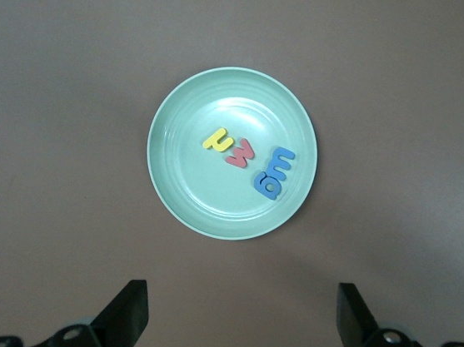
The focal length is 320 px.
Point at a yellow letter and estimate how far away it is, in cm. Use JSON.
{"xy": [218, 140], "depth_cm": 39.0}
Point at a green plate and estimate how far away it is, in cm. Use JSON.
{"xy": [203, 198], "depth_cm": 40.1}
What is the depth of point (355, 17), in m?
0.367
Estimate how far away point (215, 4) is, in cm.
38.3
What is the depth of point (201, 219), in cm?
39.3
